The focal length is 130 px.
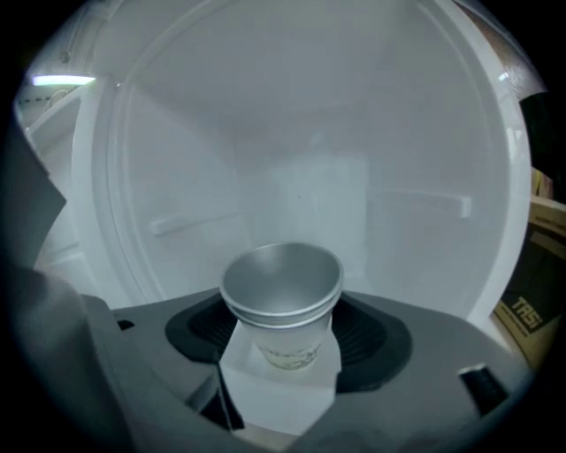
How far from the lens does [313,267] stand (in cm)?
9.1

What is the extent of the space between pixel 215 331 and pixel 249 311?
0.03m

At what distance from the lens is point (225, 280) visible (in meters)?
0.07

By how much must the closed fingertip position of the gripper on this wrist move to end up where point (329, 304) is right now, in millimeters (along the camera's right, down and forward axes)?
(30, -14, -48)

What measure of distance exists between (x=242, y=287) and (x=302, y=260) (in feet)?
0.15

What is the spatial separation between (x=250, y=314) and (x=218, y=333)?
0.097 ft

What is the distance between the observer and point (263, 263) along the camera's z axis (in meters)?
0.10

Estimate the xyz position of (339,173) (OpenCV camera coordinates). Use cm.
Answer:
(8.3, -7.7, 18.3)

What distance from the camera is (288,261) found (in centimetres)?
9.7

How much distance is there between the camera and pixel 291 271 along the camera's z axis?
0.10 m

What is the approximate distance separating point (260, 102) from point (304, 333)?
28.8 cm

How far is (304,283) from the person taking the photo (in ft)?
0.31

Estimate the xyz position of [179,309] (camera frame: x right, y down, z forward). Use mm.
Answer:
(-48, 39, 46)

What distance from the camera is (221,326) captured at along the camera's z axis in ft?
0.20

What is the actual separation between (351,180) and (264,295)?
18.6cm

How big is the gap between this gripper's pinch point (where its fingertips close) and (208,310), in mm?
62

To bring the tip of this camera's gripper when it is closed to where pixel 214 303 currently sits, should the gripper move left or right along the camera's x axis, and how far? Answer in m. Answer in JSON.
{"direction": "left", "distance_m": 0.028}

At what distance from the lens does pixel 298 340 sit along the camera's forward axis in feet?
0.21

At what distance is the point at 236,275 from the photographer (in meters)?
0.09

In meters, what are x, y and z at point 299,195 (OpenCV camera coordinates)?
(0.026, -0.050, 0.214)

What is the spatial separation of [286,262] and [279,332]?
49 mm
